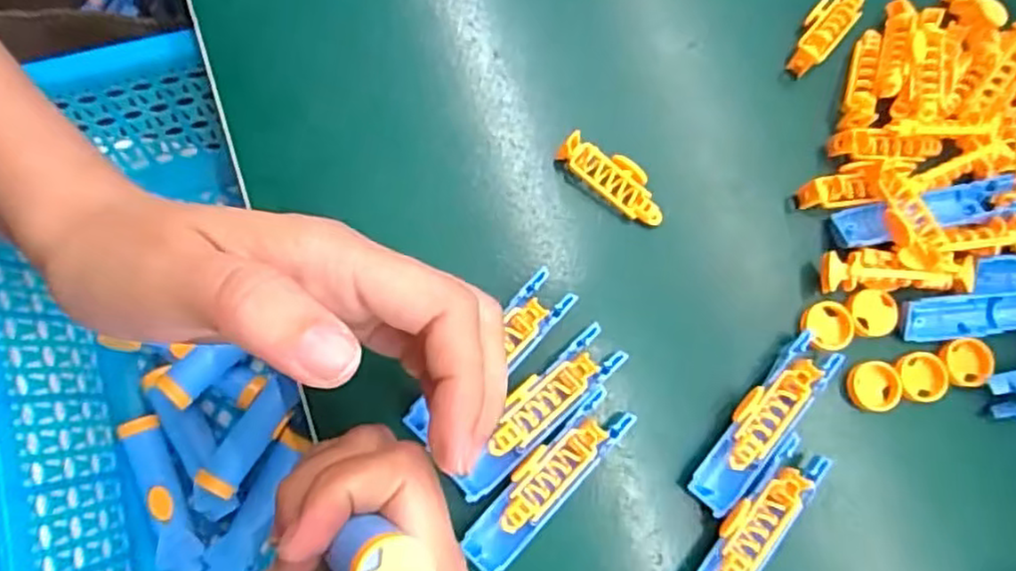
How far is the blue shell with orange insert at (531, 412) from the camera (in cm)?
25.8
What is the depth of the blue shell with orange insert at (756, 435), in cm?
26.3
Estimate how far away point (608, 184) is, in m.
0.272
